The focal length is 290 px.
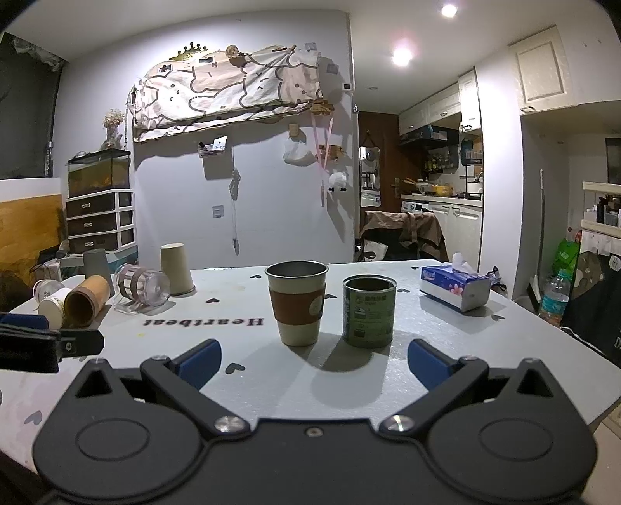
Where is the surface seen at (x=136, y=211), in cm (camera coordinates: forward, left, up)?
(124.6, 92.1, 29.6)

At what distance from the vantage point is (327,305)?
1.703 ft

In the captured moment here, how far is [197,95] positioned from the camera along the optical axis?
1107 millimetres

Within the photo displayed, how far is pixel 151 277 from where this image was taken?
48.4 cm

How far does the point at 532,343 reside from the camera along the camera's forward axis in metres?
0.329

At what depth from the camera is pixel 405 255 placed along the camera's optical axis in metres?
1.384

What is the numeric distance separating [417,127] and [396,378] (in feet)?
10.306

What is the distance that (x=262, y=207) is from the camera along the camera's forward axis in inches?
51.89

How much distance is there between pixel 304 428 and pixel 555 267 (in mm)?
2079

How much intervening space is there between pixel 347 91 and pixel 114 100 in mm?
1241

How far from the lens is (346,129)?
1.252 metres

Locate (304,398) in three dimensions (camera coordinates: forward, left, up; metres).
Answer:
(0.276, 0.013, -0.132)

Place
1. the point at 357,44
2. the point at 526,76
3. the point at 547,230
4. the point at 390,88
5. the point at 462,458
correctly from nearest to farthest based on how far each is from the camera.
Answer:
the point at 462,458
the point at 526,76
the point at 547,230
the point at 357,44
the point at 390,88

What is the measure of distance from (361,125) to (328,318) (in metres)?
3.346

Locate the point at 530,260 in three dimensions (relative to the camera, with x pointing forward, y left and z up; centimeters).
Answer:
(145.4, -134.3, 5.8)

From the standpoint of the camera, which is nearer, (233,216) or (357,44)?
(233,216)

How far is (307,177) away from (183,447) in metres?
1.341

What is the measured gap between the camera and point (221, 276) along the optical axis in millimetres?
703

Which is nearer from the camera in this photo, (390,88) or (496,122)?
(496,122)

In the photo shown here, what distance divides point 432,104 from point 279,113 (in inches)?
78.44

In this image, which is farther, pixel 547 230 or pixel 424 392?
pixel 547 230

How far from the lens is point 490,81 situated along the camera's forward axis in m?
1.394

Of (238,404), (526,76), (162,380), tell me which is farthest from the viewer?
(526,76)
